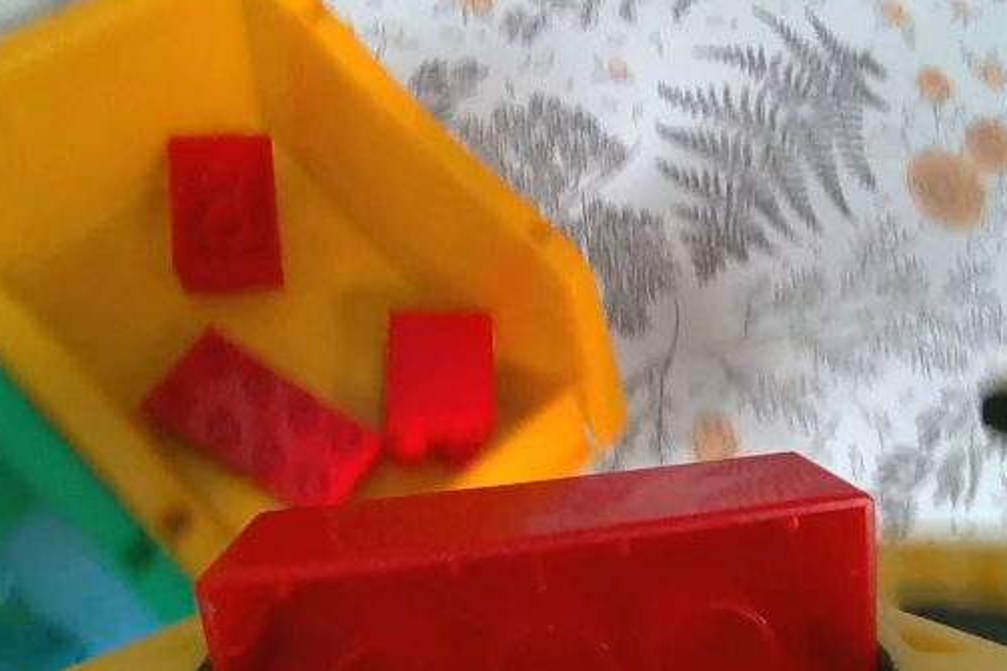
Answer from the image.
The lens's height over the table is 257 millimeters.
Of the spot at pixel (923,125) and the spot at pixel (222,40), the spot at pixel (222,40) is higher.
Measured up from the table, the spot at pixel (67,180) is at 32 millimeters.
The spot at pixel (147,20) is 72 millimeters above the table.
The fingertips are 161 millimeters off the table.
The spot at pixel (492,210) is 77 millimeters above the table.
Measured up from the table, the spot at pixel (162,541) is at 80 millimeters.
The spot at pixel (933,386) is 0 millimeters above the table.
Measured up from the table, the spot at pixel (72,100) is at 59 millimeters.
